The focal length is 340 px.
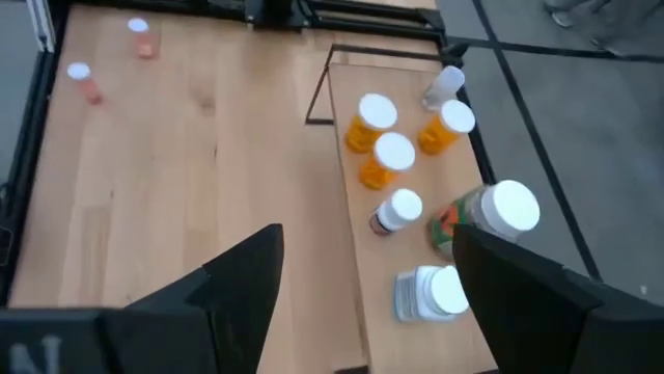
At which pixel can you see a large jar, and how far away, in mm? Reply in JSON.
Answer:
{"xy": [497, 212], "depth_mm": 310}

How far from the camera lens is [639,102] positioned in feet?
7.223

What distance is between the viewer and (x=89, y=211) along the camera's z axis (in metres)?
0.452

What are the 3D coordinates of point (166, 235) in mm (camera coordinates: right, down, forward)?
(-232, 66, 465)

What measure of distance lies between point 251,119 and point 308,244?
0.236 metres

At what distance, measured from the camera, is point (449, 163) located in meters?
0.465

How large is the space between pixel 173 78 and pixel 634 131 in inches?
102.06

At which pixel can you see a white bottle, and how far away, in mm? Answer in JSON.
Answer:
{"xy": [431, 294], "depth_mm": 304}

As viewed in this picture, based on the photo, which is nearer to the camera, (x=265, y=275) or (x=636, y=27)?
(x=265, y=275)

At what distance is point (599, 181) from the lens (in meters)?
1.776

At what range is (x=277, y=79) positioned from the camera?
0.630 meters

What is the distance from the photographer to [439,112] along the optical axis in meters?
0.411

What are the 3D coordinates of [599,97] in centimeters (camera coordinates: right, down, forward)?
(168.0, -57.4, 211.0)

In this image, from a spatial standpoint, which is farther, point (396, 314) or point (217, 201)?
point (217, 201)

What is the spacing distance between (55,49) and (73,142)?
178 mm

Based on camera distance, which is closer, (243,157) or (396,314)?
(396,314)

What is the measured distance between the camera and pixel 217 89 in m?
0.584

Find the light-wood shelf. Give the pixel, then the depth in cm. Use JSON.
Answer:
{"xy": [376, 266], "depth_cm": 37.6}

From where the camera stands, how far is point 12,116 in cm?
47.5

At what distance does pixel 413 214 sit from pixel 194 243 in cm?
31.0
